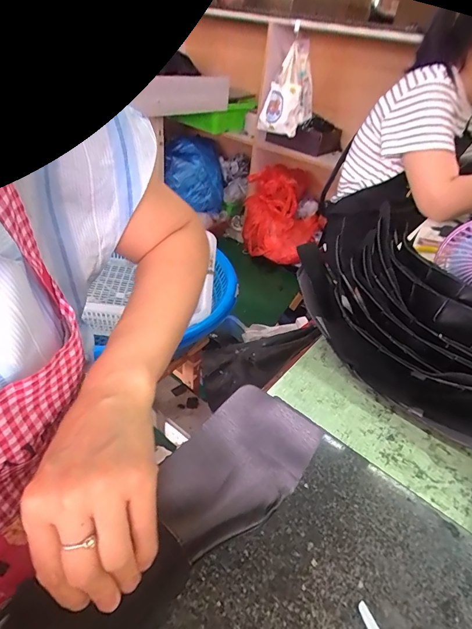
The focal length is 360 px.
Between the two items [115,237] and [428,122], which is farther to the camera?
[428,122]

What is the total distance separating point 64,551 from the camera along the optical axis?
0.19m

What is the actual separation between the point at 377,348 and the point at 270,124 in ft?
5.04

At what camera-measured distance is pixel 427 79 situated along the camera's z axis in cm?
75.6

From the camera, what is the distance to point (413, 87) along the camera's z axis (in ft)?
2.55

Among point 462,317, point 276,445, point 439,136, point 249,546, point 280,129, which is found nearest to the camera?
point 276,445

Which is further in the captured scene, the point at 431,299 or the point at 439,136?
the point at 439,136

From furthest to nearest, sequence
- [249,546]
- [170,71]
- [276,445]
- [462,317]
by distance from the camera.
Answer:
[170,71] → [462,317] → [249,546] → [276,445]

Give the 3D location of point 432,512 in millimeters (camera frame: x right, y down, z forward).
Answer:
(162, 163, 294)

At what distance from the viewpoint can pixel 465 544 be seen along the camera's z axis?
0.28m

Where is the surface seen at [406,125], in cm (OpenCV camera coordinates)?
(38.2, -42.4, 79.9)

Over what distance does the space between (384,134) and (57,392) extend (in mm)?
911

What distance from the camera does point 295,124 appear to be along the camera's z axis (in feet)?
5.31

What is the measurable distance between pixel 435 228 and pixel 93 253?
73.3 centimetres

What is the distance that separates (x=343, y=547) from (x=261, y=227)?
188.4cm

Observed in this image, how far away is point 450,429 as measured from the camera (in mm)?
369

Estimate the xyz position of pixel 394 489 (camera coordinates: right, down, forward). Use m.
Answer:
(0.136, 0.150, 0.306)

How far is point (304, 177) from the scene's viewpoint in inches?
75.35

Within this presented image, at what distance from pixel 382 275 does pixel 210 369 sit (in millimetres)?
317

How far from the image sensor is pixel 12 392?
0.20 m

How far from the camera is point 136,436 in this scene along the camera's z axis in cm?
22.2

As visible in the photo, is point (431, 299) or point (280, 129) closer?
point (431, 299)

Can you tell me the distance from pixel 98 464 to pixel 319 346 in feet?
1.09
